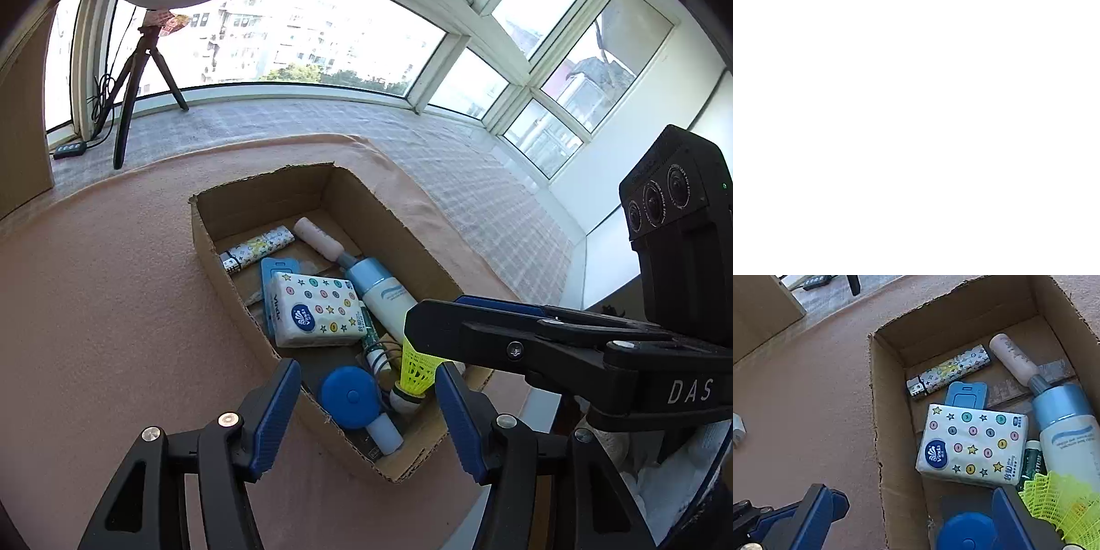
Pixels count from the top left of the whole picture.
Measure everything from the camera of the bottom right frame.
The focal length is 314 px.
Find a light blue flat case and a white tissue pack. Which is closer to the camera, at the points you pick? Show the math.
Light blue flat case: pixel (965, 397), depth ≈ 27.0 cm
White tissue pack: pixel (973, 445), depth ≈ 21.7 cm
Depths: 21.7 < 27.0
Closer: white tissue pack
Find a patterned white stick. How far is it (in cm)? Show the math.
Position in the image: (950, 374)
Edges: (909, 391), (988, 352)
Apparent span = √((988 − 909)² + (391 − 352)²) = 88 px
True span ≈ 8.2 cm
Depth = focal length × true span / apparent span = 314 × 8.2 / 88 = 29.3 cm
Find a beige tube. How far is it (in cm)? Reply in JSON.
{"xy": [1016, 362], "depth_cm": 24.3}
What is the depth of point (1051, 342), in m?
0.26
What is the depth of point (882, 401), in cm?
25.8
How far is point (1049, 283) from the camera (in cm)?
22.5
